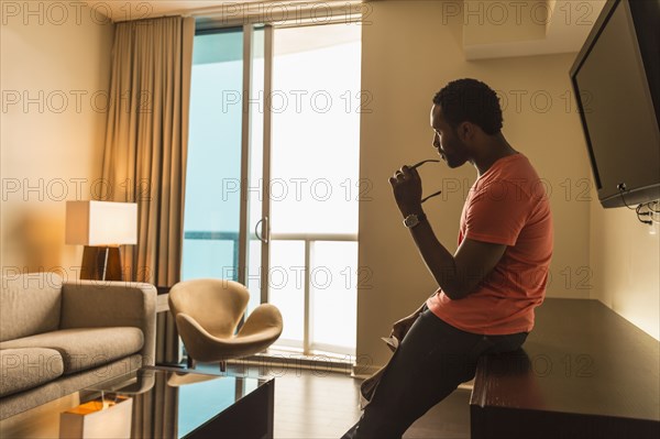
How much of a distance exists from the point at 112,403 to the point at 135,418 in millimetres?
184

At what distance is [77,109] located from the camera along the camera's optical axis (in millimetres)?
4535

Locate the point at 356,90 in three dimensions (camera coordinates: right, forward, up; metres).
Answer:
(0.23, 4.56, 1.09)

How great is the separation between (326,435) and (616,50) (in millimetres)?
2295

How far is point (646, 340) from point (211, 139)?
12.2 feet

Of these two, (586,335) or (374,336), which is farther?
(374,336)

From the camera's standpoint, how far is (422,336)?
1.40 meters

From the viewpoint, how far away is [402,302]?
4.00 meters

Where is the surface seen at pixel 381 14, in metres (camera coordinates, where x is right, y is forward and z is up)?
(0.39, 4.13, 1.57)

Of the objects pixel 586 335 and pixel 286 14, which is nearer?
pixel 586 335

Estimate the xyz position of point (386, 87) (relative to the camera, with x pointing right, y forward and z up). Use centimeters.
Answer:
(43, 411, 101)

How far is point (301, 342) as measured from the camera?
4.89 meters

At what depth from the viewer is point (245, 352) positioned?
11.4 feet

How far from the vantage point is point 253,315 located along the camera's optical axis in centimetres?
381

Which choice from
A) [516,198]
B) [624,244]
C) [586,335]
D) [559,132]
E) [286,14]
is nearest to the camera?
[516,198]

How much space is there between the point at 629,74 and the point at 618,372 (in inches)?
32.7

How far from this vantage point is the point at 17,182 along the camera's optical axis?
12.9ft

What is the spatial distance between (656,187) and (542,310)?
140cm

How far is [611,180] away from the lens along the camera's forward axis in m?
2.09

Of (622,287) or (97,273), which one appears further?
(97,273)

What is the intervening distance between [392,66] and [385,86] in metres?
0.15

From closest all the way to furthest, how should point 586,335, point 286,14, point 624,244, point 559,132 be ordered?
1. point 586,335
2. point 624,244
3. point 559,132
4. point 286,14

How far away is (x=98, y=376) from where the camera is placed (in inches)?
126
